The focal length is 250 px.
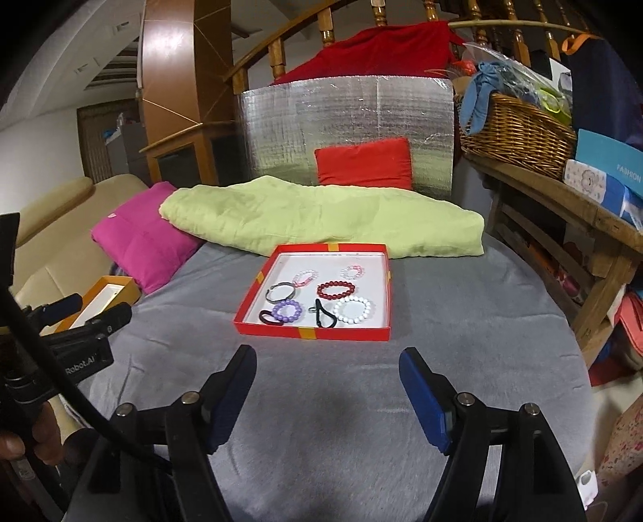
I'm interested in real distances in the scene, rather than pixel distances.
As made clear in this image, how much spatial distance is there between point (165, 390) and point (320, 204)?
577 millimetres

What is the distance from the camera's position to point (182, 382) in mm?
330

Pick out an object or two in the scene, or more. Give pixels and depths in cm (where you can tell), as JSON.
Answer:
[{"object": "orange box", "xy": [120, 289]}, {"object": "white bead bracelet", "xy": [353, 310]}, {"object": "red box lid", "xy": [314, 333], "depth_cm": 38.0}]

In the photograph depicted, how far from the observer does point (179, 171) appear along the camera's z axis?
3.142ft

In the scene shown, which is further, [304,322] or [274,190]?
[274,190]

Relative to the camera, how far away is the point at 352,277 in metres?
0.503

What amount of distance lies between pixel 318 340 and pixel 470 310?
0.940 feet

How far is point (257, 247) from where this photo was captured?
60.4cm

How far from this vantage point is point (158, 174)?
95.9cm

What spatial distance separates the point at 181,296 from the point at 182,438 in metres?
0.544

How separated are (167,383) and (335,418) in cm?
28.2

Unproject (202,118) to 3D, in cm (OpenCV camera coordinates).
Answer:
(-53.7, -71.8, 80.2)

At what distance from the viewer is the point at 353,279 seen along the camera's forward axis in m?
0.501

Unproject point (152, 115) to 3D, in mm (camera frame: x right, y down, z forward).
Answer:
(-853, -824, 770)

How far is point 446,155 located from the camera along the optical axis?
0.869m

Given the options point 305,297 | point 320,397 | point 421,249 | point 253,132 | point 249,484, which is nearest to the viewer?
point 249,484

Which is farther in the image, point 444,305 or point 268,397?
point 444,305

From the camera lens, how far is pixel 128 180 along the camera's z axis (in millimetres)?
846
